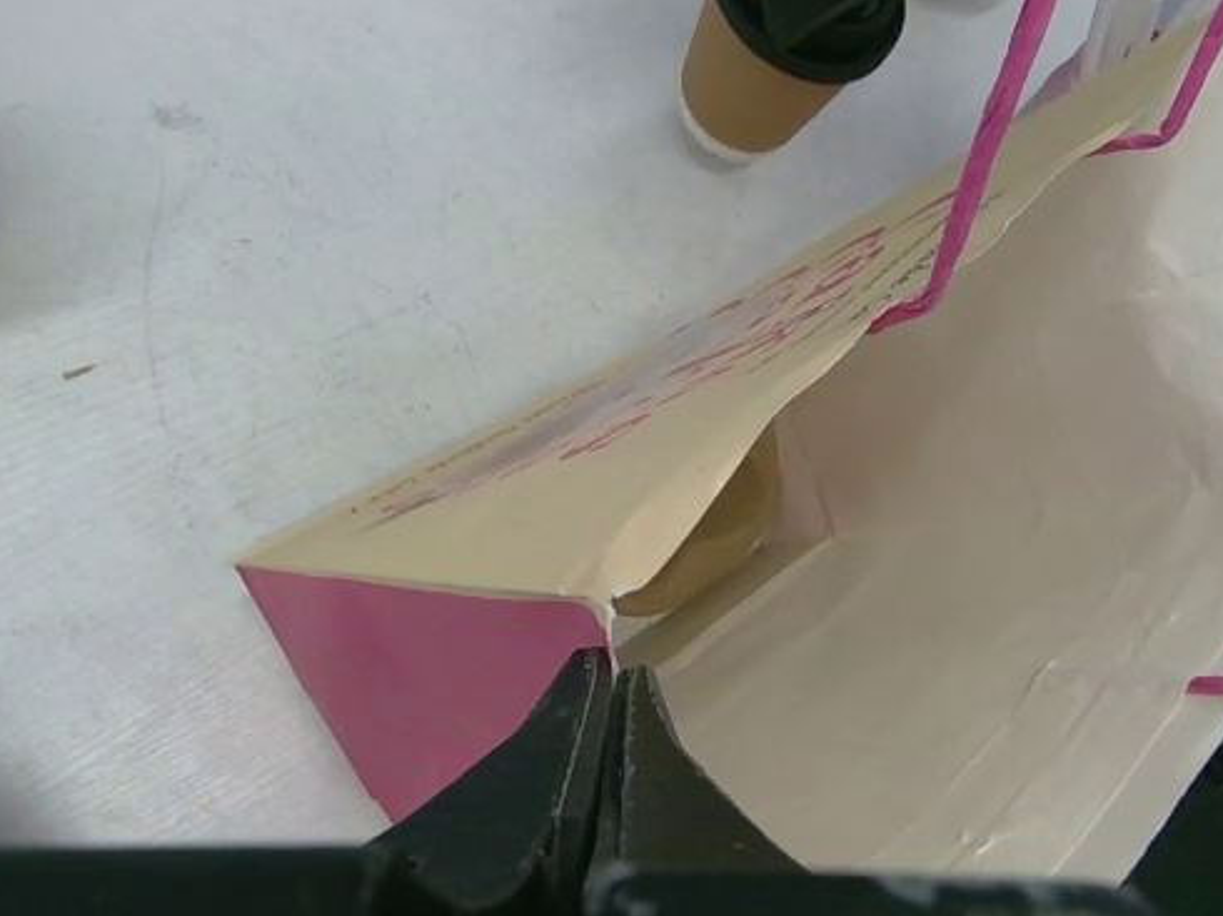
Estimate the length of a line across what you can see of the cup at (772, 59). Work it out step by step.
Physical size ≈ 9.0 cm
Opposite edges: (687, 59), (882, 59)
Size in pixels = 882 - 687 = 195 px
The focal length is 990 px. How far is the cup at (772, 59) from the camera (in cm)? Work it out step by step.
Depth = focal length * physical size / size in pixels = 990 * 9.0 / 195 = 45.7 cm
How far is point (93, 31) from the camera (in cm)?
43.5
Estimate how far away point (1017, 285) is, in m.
0.288
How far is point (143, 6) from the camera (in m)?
0.445
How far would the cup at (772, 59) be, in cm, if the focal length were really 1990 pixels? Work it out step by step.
Depth = focal length * physical size / size in pixels = 1990 * 9.0 / 195 = 91.8 cm
